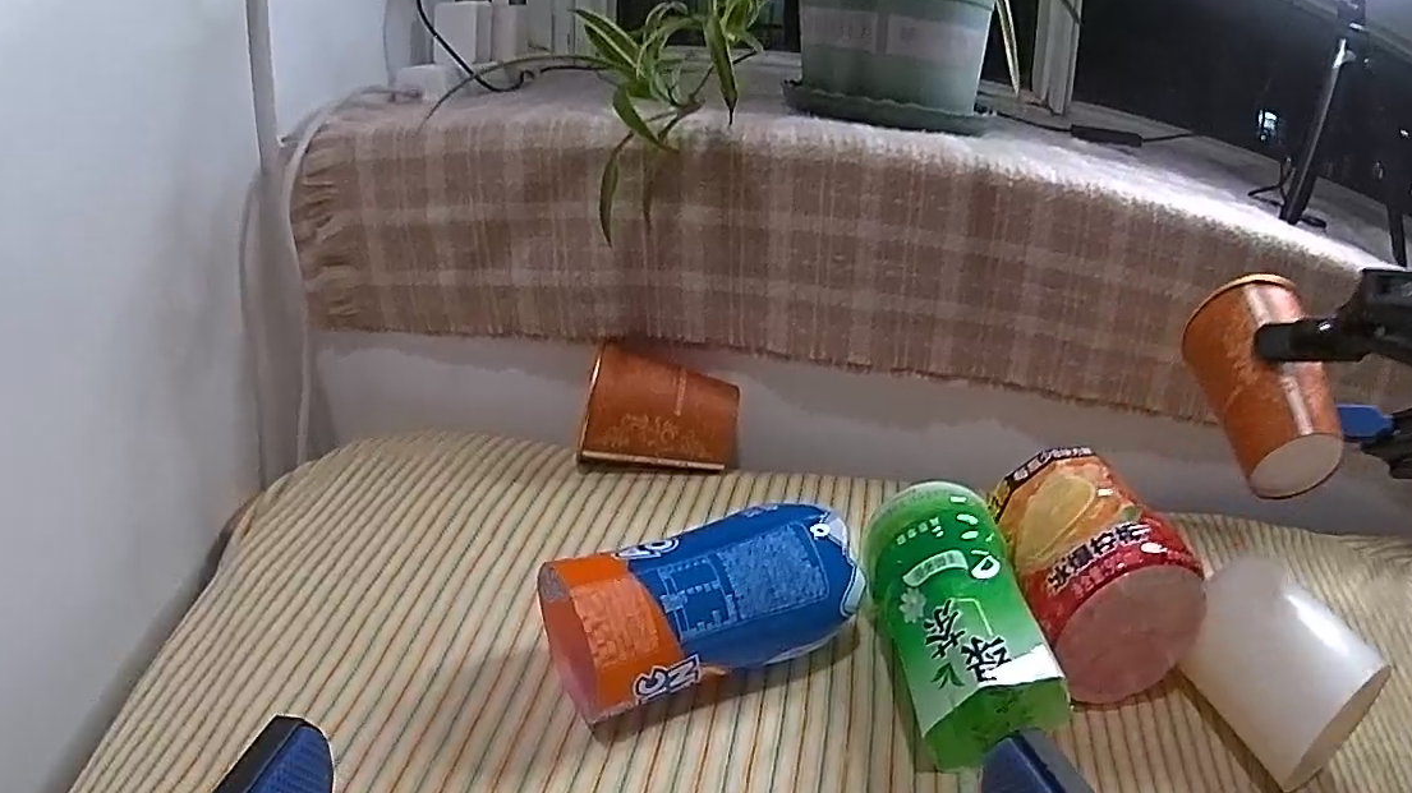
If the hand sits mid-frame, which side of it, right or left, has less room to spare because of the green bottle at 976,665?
right
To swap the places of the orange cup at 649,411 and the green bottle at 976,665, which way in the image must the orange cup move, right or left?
right
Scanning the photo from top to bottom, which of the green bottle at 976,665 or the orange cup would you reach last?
the green bottle
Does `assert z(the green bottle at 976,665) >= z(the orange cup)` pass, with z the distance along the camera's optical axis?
no
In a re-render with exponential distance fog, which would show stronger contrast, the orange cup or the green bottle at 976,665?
the green bottle
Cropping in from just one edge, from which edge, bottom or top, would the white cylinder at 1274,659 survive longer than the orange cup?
top
